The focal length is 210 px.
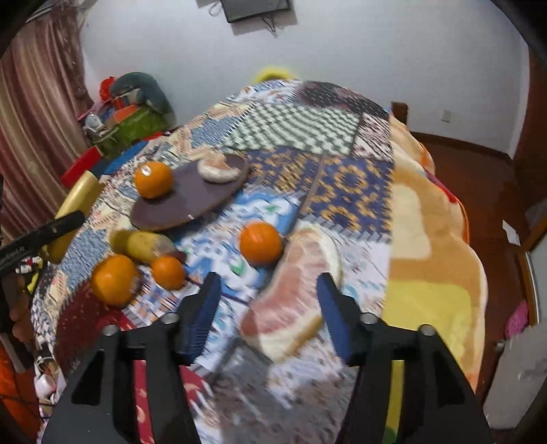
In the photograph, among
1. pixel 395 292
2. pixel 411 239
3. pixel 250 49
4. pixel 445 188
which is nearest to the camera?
pixel 395 292

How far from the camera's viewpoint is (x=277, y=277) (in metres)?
0.17

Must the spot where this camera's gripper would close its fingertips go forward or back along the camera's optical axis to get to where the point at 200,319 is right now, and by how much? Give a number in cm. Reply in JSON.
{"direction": "back", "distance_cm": 5.1}

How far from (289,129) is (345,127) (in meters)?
0.11

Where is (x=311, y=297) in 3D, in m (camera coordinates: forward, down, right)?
(0.147, 0.052, 0.032)

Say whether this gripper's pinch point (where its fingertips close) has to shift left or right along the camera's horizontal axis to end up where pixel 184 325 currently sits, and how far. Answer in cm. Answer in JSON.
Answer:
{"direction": "left", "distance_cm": 3.3}

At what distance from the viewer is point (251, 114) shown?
454 mm

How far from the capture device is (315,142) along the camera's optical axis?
32.3 centimetres

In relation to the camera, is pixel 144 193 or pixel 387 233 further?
pixel 144 193

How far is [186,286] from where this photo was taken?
189mm

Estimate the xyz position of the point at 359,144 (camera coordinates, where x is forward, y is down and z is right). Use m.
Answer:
(0.306, -0.135, 0.151)

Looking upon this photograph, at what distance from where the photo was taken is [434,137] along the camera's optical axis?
1.10 m

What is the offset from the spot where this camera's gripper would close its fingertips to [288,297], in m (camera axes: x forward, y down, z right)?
(0.021, 0.016, 0.015)

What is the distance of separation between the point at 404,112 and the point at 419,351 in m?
0.85

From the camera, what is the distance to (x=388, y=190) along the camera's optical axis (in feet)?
0.74

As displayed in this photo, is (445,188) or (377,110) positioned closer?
(445,188)

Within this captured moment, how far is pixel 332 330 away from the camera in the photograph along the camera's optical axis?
0.267 feet

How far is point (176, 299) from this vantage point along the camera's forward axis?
17.8 cm

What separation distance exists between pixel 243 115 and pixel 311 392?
1.718ft

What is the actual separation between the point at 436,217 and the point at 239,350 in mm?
260

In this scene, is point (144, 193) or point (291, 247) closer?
point (291, 247)

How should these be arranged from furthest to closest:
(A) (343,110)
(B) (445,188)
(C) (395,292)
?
1. (A) (343,110)
2. (B) (445,188)
3. (C) (395,292)

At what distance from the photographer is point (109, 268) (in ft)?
0.58

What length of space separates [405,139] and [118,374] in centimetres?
53.7

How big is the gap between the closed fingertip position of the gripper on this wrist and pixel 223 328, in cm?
6.1

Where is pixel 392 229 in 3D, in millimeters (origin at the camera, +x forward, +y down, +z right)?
(192, 2, 129)
